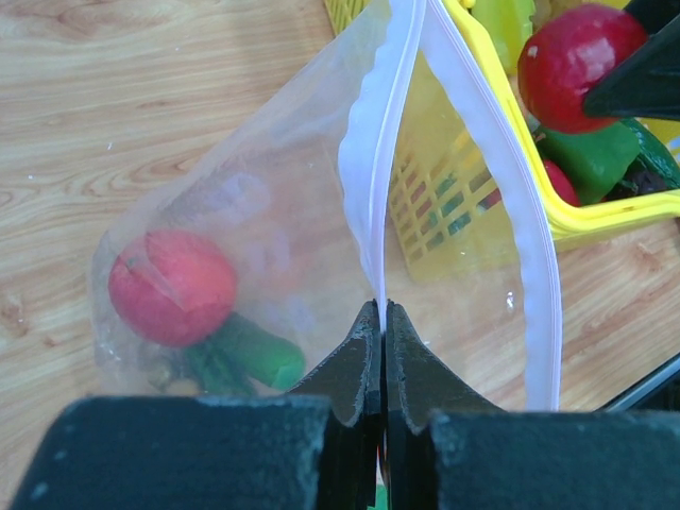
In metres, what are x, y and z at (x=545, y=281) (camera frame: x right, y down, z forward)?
(0.074, 0.009, 0.159)

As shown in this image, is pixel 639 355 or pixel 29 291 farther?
pixel 639 355

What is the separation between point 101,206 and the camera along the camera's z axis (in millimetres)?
408

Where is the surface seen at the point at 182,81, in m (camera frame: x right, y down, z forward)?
(-0.151, -0.169, 0.463)

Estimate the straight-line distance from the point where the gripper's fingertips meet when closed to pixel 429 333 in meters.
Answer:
0.299

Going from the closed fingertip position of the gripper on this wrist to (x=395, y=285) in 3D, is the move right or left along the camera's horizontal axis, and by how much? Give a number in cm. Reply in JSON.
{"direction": "right", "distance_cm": 4.0}

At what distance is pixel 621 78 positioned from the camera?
0.219 m

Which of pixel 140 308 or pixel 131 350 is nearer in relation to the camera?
pixel 140 308

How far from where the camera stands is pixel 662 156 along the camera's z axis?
393 millimetres

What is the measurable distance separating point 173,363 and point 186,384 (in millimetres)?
18

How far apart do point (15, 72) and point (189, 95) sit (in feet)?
0.462

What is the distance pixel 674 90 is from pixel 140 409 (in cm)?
26.9

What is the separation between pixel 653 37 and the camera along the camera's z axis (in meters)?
0.203

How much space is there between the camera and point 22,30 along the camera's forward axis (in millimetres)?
445

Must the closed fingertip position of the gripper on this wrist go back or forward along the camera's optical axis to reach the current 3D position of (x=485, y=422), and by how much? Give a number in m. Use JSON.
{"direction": "back", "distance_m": 0.116}

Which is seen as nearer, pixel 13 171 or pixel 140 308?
pixel 140 308

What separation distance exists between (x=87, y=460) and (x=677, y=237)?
690 millimetres

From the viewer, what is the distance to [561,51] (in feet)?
0.784

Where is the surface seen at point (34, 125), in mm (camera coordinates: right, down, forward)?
(-258, -110, 418)

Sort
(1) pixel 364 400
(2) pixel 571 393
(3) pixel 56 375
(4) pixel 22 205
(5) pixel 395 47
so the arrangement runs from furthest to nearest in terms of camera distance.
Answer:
(2) pixel 571 393 → (4) pixel 22 205 → (3) pixel 56 375 → (5) pixel 395 47 → (1) pixel 364 400

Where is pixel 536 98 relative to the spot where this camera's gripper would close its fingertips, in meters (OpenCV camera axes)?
(0.099, -0.110, 0.108)

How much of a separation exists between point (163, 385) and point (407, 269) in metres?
0.232

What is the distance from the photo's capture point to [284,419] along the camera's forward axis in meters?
0.034

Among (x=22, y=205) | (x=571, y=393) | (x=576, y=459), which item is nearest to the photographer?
(x=576, y=459)

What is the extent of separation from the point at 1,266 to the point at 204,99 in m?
0.221

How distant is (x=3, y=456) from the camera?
337 mm

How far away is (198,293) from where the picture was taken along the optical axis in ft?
1.024
